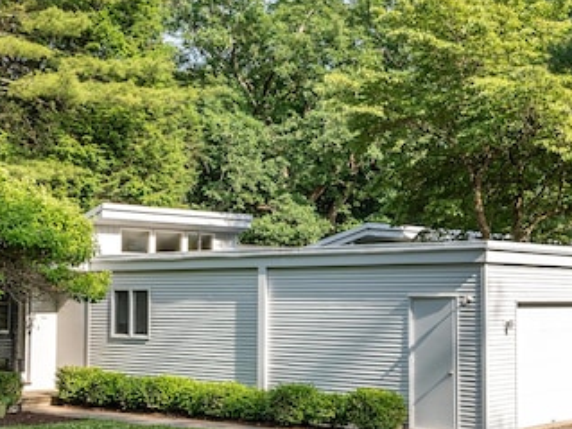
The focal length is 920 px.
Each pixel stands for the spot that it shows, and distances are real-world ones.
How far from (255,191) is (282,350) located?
1689cm

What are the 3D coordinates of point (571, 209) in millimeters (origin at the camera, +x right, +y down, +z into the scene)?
(6667, -126, 21252)

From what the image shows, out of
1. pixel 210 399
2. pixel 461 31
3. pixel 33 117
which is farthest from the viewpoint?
pixel 33 117

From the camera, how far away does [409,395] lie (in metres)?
14.0

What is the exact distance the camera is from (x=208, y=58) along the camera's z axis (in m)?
37.4

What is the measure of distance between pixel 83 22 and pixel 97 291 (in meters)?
12.8

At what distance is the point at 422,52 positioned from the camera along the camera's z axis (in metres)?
19.4

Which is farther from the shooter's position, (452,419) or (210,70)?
(210,70)

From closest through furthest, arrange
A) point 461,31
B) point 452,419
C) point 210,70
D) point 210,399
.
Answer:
1. point 452,419
2. point 210,399
3. point 461,31
4. point 210,70

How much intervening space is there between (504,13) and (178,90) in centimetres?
1248

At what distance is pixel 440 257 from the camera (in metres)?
13.6

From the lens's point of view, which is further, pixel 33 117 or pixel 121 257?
pixel 33 117

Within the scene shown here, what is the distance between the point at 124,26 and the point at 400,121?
15.8 metres

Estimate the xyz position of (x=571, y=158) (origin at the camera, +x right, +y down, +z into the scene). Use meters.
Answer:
(5.71, -1.11, 18.19)

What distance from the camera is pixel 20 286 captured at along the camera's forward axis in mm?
15347

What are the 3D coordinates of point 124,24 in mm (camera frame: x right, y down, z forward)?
(-5736, -6768, 32904)

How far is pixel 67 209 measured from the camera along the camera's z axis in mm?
15557

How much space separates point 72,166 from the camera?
28.9 metres

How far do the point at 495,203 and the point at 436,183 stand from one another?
1599 mm

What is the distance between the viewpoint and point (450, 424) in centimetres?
1345

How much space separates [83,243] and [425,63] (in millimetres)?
8512

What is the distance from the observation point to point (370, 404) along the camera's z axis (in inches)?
539

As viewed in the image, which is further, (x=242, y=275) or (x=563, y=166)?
(x=563, y=166)
